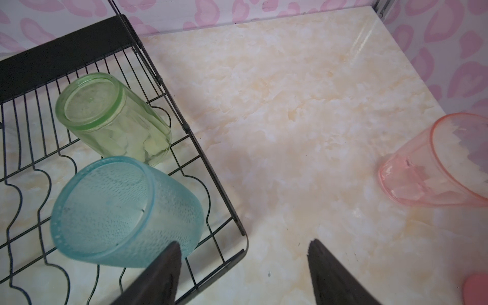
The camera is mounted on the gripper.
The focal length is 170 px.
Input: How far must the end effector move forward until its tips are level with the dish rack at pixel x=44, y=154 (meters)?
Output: about 0.167 m
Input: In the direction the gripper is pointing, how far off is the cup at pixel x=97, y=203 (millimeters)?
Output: about 19 mm
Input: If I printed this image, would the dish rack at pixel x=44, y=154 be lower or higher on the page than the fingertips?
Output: higher
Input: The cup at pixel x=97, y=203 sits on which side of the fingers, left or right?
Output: left
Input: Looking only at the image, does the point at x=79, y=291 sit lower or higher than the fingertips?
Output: lower
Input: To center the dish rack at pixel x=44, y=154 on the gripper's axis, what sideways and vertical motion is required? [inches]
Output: left 12.0 in, down 1.2 in
